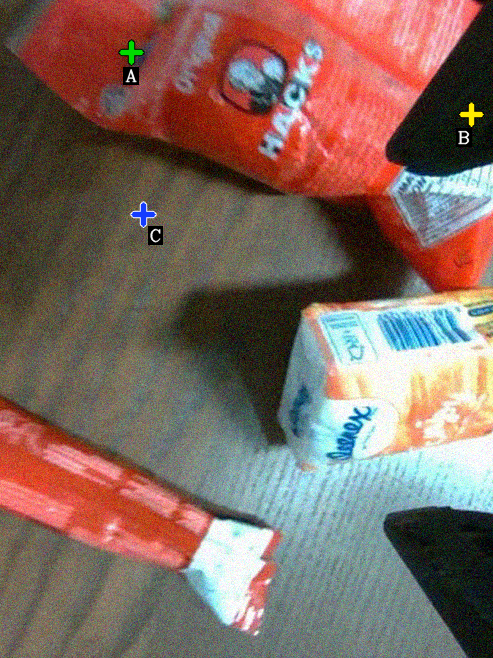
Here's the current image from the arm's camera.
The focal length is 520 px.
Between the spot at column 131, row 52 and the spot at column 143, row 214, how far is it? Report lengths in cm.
Around 4.8 centimeters, point to point.
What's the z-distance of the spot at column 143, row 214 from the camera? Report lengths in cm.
That's 17.0 centimeters.
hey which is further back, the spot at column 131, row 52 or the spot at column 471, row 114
The spot at column 131, row 52 is the more distant one.
